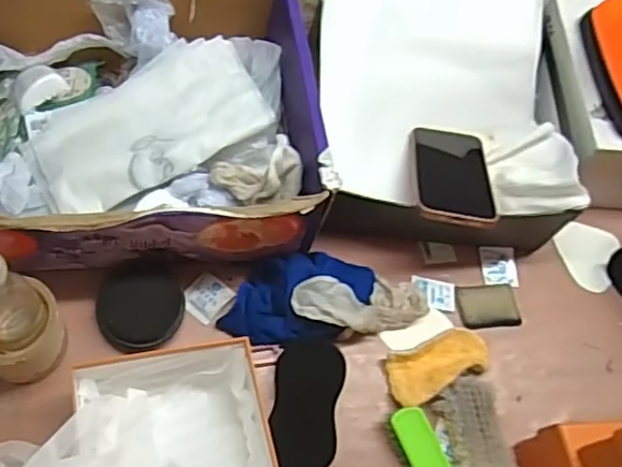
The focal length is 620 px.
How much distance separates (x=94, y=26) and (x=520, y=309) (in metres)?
0.576

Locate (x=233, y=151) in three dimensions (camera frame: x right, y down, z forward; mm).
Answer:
(-86, -87, 657)

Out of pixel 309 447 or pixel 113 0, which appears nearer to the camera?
pixel 309 447

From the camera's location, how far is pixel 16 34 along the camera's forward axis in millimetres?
691

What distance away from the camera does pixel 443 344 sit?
2.248ft

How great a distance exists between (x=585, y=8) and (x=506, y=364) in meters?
0.402

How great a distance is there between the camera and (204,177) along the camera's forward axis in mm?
648

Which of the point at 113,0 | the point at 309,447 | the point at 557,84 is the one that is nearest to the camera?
the point at 309,447

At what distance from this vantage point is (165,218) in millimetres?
570

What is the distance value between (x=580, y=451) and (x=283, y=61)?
0.460 m

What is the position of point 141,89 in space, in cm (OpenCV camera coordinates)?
(-20.2, -17.1, 70.5)

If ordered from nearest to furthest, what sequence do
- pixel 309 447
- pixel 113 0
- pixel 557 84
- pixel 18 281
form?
1. pixel 18 281
2. pixel 309 447
3. pixel 113 0
4. pixel 557 84

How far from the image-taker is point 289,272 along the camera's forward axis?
66.8cm

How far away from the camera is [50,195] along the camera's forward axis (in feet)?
2.088

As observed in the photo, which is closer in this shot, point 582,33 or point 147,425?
point 147,425

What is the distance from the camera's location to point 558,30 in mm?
789

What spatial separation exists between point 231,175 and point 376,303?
0.204 metres

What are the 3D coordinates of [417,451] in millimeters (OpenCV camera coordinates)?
(90, 202, 624)

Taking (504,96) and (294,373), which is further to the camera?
(504,96)

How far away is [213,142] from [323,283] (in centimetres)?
18.3

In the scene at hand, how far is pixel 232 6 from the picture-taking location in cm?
73.6

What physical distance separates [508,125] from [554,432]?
1.081ft

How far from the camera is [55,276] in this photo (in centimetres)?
63.7
